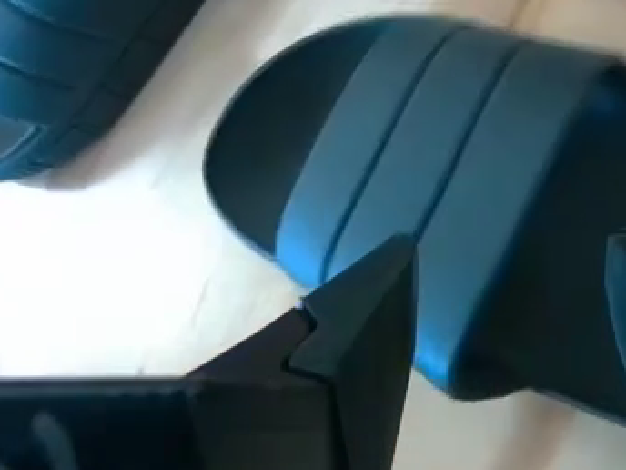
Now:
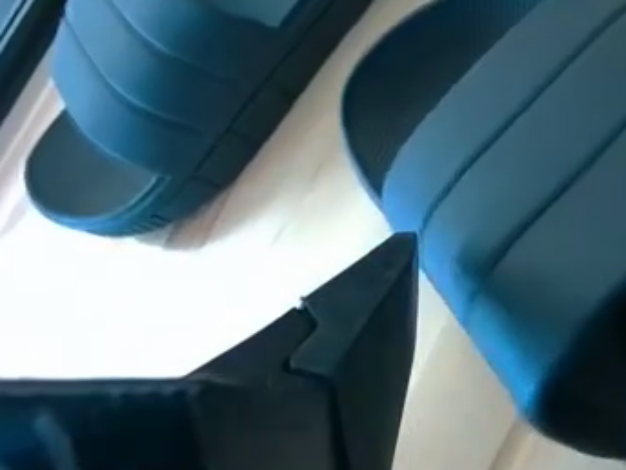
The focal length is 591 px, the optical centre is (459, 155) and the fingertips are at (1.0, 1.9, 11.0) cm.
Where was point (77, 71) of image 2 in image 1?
out of view
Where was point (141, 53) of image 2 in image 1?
[4, 13]
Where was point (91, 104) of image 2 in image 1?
out of view
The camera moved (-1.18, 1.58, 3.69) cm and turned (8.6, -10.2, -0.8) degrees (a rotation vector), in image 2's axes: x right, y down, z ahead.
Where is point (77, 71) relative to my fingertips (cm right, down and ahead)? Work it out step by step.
In image 1: out of view, so can't triangulate
Depth ≈ 21.4 cm
Right of the camera ≈ -14.0 cm
Down from the camera ≈ -3.1 cm
From the fingertips = (right, down, depth) − fingertips = (-14.0, -3.1, 21.4) − (1.0, 1.9, 11.0) = (-15.0, -5.0, 10.4) cm
Would closing now pinch that exact spot? no
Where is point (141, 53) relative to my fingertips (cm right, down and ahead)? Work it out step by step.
In image 1: (4, 13)
Lens distortion: small
Without the rotation = (4, 13) rotated by (-8.6, 10.2, 0.8) degrees = (162, 110)
Parallax in y = 110 − 53 = 57 px
Pixels from centre = 110 − 155 = -45 px
Depth = (focal length × move down − pixels from centre × move ahead) / parallax = (591 × 1.58 − (-45) × 3.69) / 57 = (933.78 − (-166.05)) / 57 = 1099.83 / 57 = 19.3 cm
Right of the camera = (x − centre x) × depth / focal length = (141 − 459) × 19.3 / 591 = -10.4 cm
Down from the camera = (y − centre y) × depth / focal length = (53 − 155) × 19.3 / 591 = -3.3 cm
From the fingertips = (right, down, depth) − fingertips = (-10.4, -3.3, 19.3) − (1.0, 1.9, 11.0) = (-11.4, -5.2, 8.3) cm
Would closing now pinch that exact spot? no
